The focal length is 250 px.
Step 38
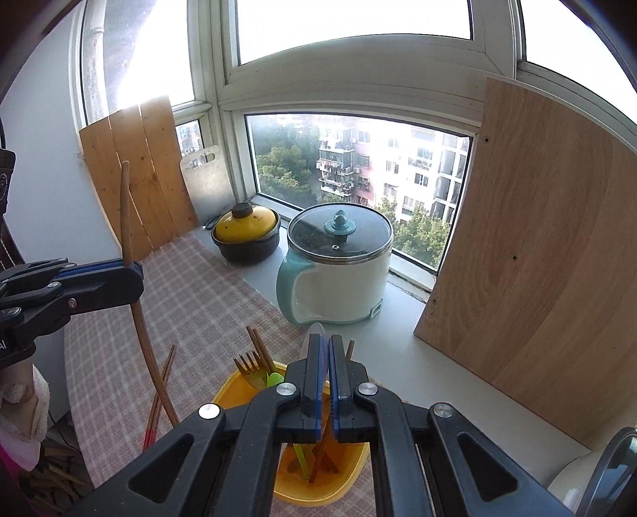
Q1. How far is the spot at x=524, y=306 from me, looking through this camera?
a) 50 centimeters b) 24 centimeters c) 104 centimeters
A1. b)

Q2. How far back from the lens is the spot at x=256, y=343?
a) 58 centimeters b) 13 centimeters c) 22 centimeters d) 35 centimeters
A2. c)

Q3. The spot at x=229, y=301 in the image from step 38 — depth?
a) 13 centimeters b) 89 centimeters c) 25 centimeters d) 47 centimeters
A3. d)

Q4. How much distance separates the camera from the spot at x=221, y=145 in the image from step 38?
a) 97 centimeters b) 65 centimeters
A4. b)

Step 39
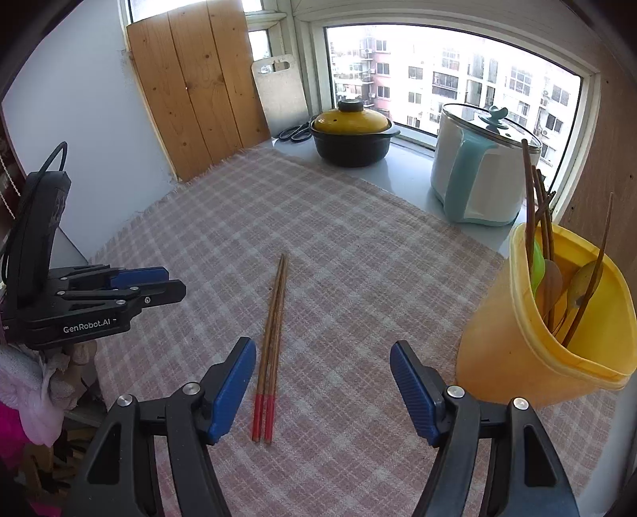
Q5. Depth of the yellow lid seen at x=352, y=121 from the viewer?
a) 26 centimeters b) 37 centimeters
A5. b)

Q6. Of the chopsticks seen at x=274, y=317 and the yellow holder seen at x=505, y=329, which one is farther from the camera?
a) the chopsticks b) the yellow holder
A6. a)

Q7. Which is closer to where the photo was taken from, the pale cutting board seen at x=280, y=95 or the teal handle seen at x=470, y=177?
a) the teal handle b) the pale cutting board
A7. a)

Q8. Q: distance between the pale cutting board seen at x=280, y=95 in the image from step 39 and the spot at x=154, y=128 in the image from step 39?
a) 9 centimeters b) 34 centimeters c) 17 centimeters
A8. b)

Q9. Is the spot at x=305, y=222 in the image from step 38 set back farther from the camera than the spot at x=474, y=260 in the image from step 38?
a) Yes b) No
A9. a)

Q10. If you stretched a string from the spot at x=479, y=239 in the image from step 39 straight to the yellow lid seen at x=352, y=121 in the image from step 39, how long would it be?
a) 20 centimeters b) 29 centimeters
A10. b)

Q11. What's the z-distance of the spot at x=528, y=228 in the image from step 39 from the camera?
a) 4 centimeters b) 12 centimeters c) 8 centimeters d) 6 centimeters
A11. b)

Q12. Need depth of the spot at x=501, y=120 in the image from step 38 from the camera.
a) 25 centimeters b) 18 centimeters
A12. b)

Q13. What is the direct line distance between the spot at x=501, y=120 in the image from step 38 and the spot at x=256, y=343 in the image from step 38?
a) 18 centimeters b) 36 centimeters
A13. b)

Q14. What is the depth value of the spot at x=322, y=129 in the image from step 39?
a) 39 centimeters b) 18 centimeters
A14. a)

